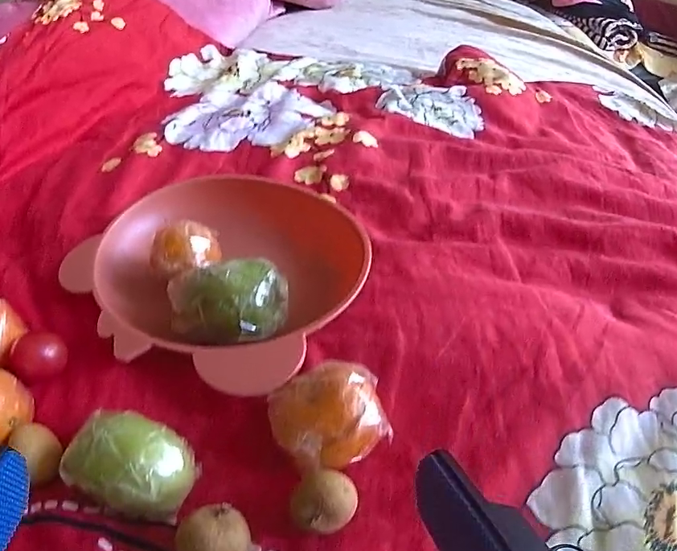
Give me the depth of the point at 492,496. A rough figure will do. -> I'd say 168 mm.
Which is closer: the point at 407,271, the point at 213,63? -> Should be the point at 407,271.
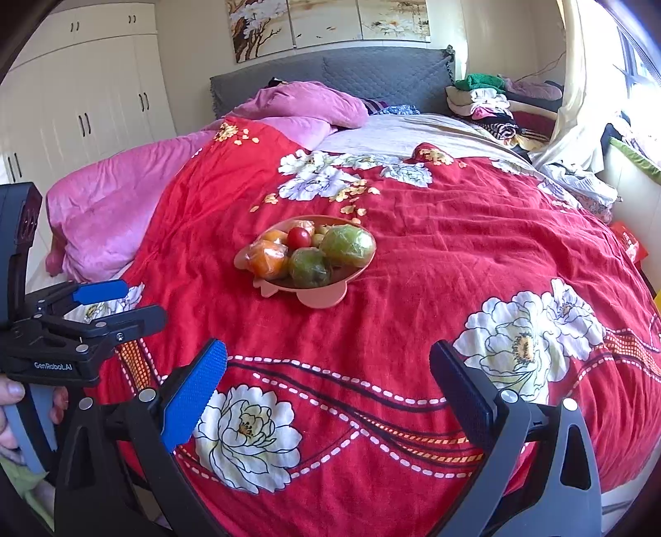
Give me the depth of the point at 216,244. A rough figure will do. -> I'd say 356 mm.
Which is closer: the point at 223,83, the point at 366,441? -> Should be the point at 366,441.
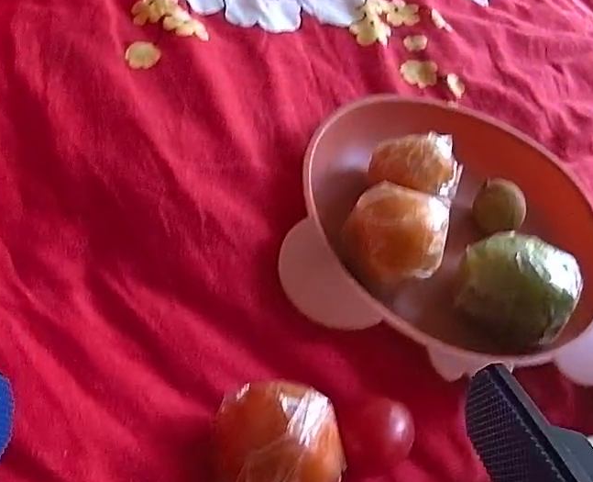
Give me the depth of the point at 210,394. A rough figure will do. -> I'd say 183 mm.
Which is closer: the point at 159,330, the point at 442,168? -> Should be the point at 159,330.
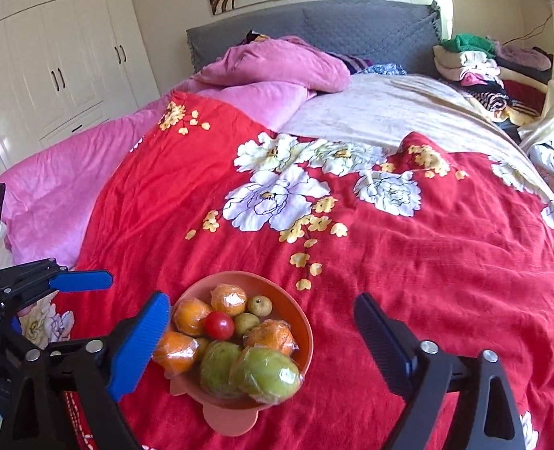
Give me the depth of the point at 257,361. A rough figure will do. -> I'd say 151 mm.
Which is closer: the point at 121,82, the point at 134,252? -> Should be the point at 134,252.
